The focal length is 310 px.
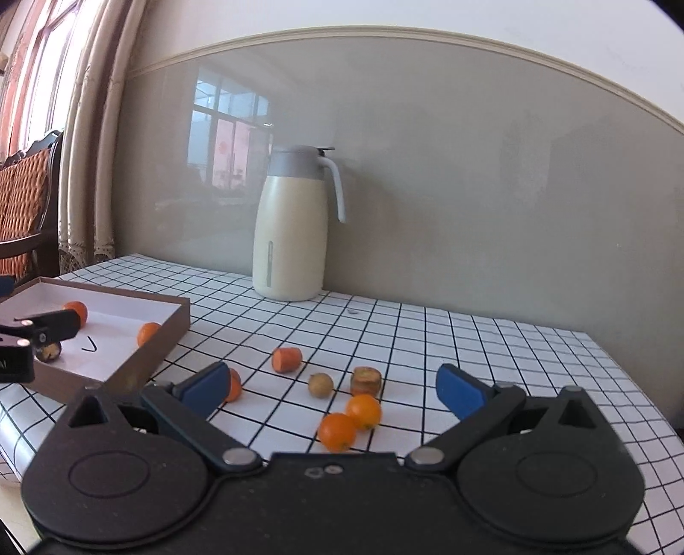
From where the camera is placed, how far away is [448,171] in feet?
1.750

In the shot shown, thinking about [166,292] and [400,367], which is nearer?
[400,367]

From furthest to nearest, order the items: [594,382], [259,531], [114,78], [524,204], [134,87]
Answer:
1. [134,87]
2. [114,78]
3. [524,204]
4. [594,382]
5. [259,531]

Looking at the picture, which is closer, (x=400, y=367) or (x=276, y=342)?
(x=400, y=367)

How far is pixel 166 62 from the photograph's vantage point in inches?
23.98

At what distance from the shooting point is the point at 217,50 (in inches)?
22.54

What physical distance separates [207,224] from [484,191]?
0.596 m

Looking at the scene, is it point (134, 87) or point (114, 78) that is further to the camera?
point (134, 87)

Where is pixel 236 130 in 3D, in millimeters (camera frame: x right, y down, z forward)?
(-216, -353, 614)

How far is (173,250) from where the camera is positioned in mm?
731

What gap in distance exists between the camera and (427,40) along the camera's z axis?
0.467 meters

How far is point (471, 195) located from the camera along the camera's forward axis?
0.534m

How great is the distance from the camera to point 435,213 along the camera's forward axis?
1.836 feet

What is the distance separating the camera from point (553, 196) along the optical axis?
1.597 ft

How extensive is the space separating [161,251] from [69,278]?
272 mm

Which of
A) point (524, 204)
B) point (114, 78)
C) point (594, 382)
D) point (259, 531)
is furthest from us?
point (114, 78)

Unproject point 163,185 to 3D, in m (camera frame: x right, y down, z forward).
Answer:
(-0.432, -0.266, 0.695)

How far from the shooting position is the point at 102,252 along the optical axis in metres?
0.720

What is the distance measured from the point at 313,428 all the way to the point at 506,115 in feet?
1.987

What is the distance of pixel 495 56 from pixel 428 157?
0.276m

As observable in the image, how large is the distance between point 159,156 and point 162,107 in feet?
0.456

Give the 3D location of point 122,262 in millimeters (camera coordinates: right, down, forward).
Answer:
(-528, -71, 667)

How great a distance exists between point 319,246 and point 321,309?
108 mm
